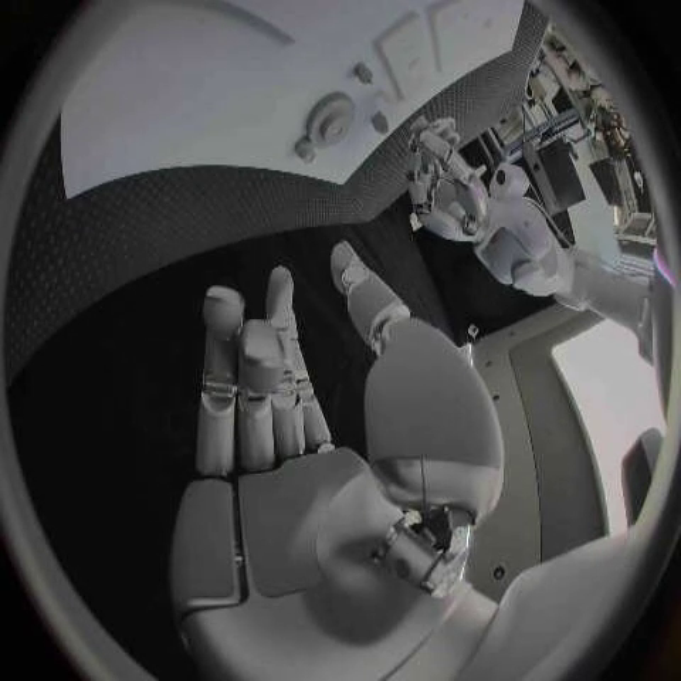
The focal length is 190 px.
depth reading for the spot at [298, 149] = 7.0 inches
the spot at [298, 134] camera range = 6.5 inches
the spot at [246, 151] depth value = 5.7 inches
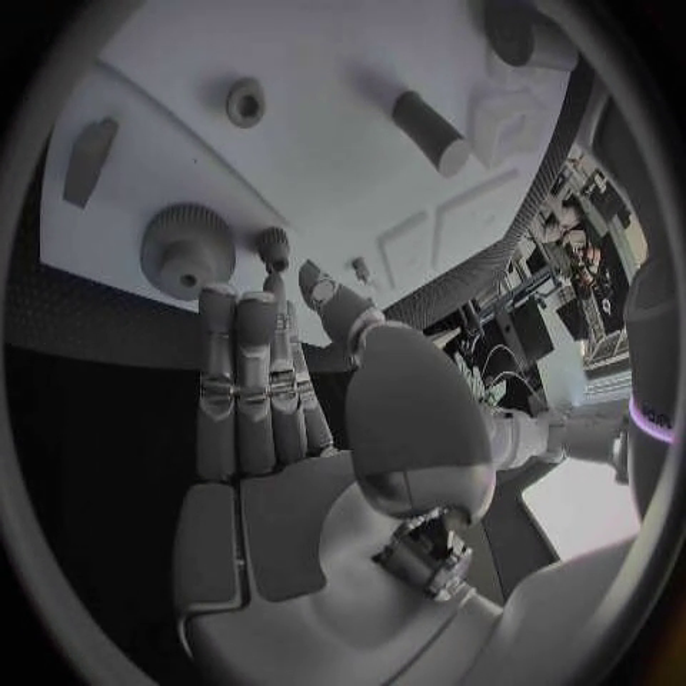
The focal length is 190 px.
depth reading for the spot at [380, 206] = 5.2 inches
the spot at [496, 213] camera range = 6.9 inches
the spot at [459, 247] depth value = 9.0 inches
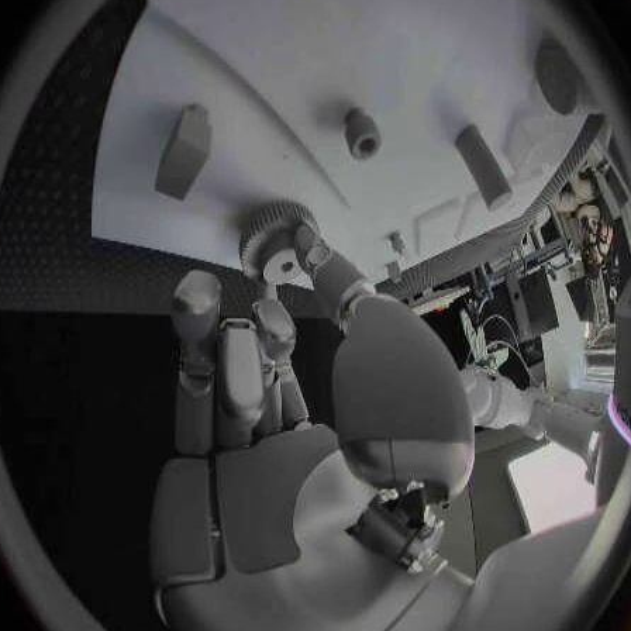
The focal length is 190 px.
depth reading for the spot at [196, 250] = 4.9 inches
the spot at [199, 200] camera range = 3.5 inches
the spot at [223, 190] depth value = 3.5 inches
